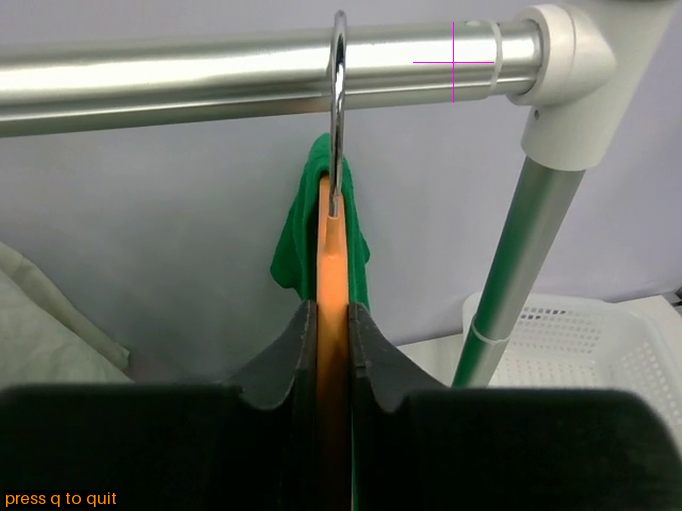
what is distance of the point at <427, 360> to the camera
0.642 metres
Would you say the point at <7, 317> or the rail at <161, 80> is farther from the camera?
the point at <7, 317>
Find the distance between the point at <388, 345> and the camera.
0.101 metres
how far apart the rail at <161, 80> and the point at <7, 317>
0.301 metres
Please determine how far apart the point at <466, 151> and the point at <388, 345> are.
0.349 metres
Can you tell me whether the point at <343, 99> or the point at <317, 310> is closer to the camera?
the point at <343, 99>
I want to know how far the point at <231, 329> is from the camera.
0.541 metres
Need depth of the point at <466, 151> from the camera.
0.407 metres
